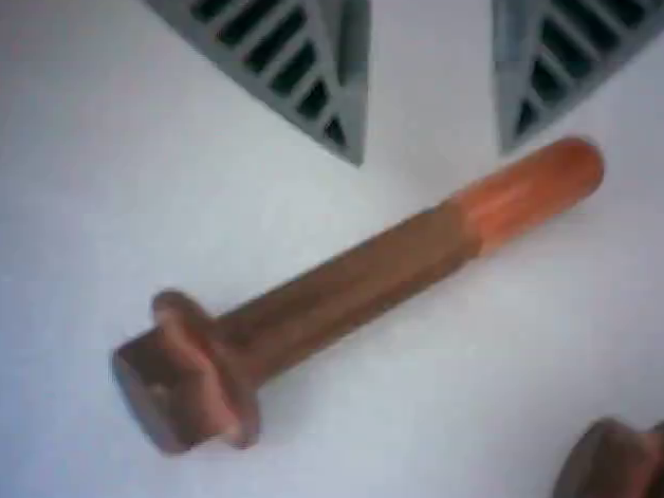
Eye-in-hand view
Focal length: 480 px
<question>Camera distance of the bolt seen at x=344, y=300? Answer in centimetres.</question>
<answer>It's 13.9 cm away.</answer>
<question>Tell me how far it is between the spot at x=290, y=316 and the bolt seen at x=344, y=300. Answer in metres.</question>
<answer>Approximately 0.016 m.</answer>
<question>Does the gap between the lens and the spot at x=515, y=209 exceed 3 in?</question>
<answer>yep</answer>
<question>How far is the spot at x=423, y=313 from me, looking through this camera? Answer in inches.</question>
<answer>Approximately 6.8 in.</answer>
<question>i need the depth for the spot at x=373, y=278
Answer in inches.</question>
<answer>Estimated at 5.5 in.</answer>
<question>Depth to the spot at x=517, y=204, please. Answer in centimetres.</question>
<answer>Approximately 13.7 cm.</answer>
